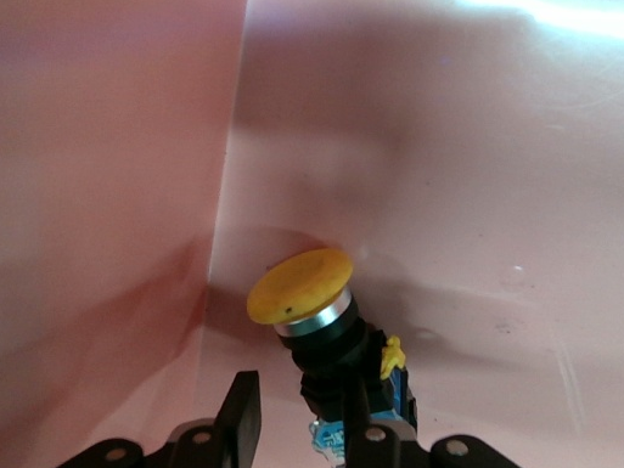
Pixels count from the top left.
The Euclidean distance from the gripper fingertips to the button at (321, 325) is 3.1 centimeters.
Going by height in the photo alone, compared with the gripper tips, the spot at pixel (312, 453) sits lower.
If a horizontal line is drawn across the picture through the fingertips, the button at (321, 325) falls above it.
